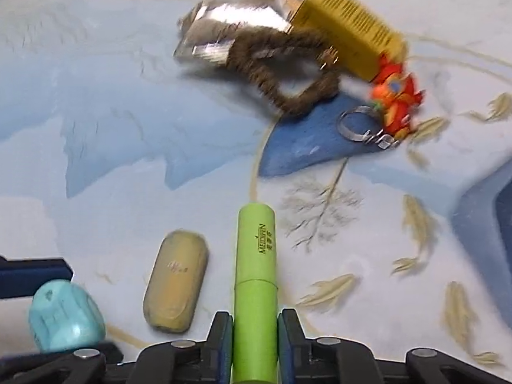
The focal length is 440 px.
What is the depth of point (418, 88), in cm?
28.9
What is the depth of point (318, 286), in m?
0.22
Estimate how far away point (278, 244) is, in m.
0.23
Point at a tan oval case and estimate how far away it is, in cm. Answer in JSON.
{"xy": [176, 289], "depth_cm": 20.5}
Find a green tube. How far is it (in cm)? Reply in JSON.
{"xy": [256, 289], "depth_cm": 14.6}
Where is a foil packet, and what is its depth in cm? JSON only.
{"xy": [229, 27], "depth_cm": 27.8}
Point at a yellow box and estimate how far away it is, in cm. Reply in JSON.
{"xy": [347, 21], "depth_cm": 26.3}
